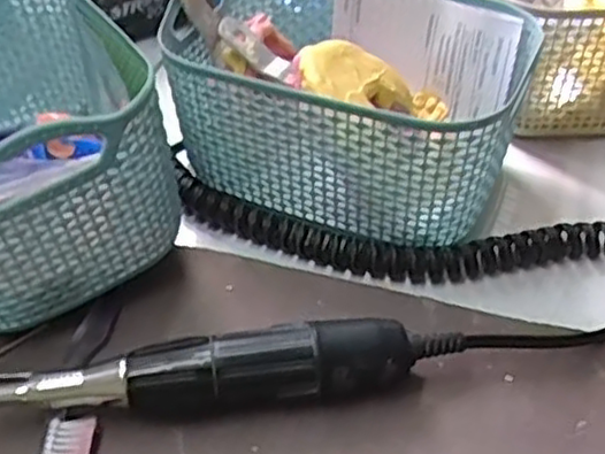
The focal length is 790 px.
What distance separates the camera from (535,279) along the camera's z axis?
0.364 metres

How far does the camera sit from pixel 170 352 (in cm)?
29.6

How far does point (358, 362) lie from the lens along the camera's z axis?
0.965 ft

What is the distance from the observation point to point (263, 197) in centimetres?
38.2

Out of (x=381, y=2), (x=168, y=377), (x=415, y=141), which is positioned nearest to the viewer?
(x=168, y=377)

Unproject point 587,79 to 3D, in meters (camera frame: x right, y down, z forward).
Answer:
(0.149, -0.077, 0.412)

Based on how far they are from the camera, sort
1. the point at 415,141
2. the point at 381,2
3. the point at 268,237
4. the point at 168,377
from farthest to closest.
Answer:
the point at 381,2, the point at 268,237, the point at 415,141, the point at 168,377

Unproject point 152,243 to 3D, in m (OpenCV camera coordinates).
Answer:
(-0.063, 0.007, 0.332)

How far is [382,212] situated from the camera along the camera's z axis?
1.163 feet

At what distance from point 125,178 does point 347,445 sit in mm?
131

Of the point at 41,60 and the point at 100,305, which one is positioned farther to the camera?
the point at 41,60

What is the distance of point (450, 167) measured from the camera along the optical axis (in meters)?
0.326

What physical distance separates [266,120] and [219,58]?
2.54 inches

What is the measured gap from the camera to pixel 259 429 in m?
0.297

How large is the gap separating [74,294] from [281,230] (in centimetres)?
10.0

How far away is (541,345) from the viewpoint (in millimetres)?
321

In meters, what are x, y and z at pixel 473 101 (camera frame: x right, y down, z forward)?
(0.088, -0.065, 0.408)

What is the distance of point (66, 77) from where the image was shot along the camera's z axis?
43.1cm

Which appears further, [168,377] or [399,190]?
[399,190]

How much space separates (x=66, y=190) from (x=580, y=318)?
21.8cm

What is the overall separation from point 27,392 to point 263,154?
0.472ft

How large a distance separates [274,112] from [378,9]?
11.5 centimetres

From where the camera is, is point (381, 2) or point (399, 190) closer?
point (399, 190)
